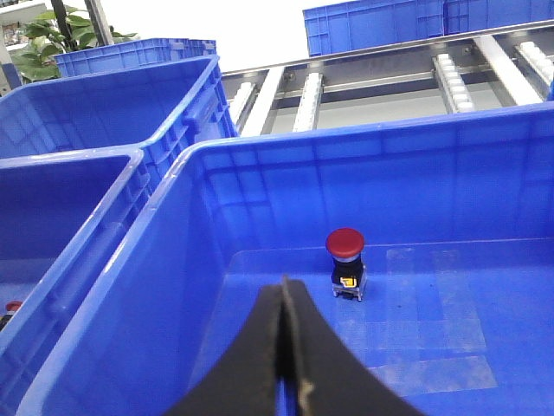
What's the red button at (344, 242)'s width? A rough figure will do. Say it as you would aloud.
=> four centimetres
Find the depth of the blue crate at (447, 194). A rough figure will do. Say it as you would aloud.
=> forty-six centimetres
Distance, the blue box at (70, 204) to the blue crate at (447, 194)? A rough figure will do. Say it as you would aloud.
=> forty-six centimetres
